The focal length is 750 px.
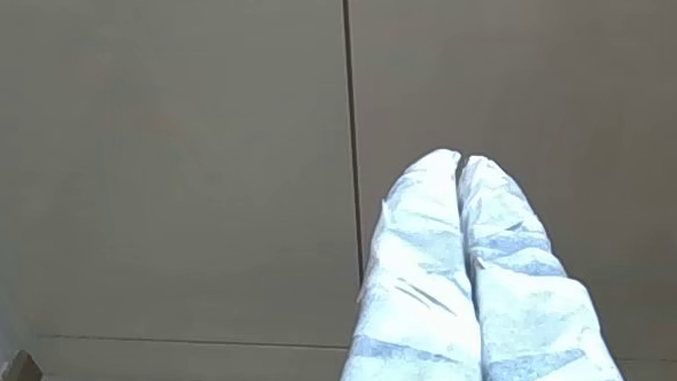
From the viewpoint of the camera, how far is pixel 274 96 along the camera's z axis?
711 mm

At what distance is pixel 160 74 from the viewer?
70.3 cm

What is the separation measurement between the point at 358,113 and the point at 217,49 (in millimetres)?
141

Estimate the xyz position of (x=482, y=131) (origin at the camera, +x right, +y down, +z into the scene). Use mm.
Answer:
(139, -57, 720)

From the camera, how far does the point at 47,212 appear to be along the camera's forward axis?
2.805 feet

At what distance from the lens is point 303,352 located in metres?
1.033

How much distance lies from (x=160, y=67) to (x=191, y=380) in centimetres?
55.9

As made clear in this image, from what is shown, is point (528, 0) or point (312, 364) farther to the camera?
point (312, 364)

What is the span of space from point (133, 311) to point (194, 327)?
8.1 cm

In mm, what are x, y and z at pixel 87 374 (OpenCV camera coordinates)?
(-367, 270, 1117)

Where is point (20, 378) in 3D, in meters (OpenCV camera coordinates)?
(-0.445, 0.264, 1.073)

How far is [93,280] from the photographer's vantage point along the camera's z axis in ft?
3.096

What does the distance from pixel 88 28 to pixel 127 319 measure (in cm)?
46.2

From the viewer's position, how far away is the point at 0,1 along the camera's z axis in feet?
2.153

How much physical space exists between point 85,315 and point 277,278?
0.912 ft

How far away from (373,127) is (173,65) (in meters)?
0.192

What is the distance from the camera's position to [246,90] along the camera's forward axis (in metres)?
0.709

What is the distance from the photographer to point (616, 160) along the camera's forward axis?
28.79 inches

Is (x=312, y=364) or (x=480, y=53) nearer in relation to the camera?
(x=480, y=53)

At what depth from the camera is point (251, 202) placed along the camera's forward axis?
820 millimetres
